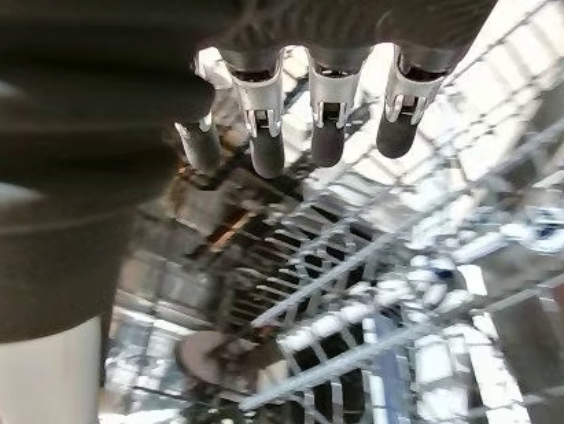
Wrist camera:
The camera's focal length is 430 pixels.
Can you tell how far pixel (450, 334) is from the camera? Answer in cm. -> 30.4 cm
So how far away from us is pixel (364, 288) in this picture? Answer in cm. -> 35.0 cm
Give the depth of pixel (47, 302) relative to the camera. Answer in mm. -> 58 mm
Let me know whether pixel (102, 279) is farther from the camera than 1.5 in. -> yep
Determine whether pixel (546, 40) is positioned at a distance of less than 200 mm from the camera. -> nope
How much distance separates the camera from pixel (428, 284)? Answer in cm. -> 33.2 cm
